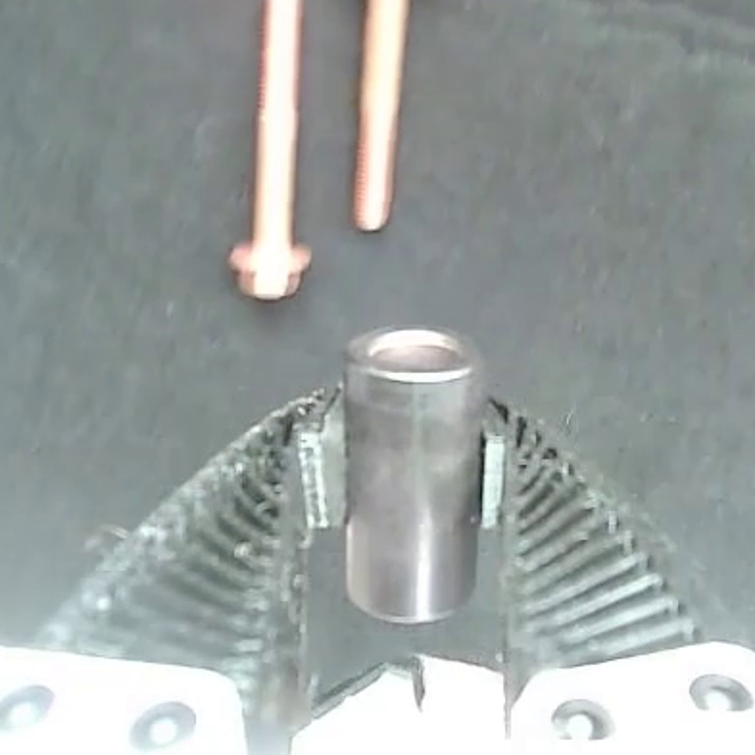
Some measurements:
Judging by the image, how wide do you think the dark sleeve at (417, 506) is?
1.9cm.
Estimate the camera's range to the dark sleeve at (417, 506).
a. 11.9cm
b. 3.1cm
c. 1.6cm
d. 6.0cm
a
